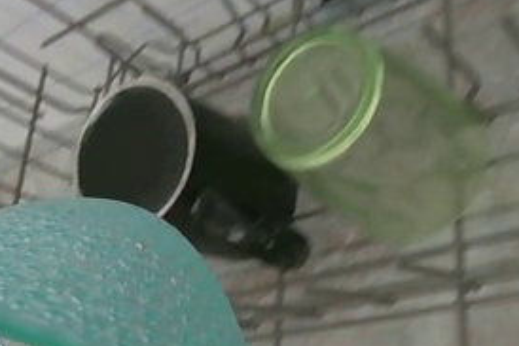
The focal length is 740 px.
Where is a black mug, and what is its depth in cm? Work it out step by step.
Position in the image: (158, 150)
Endpoints: (88, 121), (291, 218)
Size in the image = √((291 - 88)² + (218 - 121)²) = 225 px
True size ≈ 12.0 cm
Depth = focal length × true size / size in the image = 740 × 12.0 / 225 = 39.5 cm
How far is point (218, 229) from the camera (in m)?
0.355
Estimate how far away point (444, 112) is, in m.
0.346
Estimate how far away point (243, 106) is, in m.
0.547
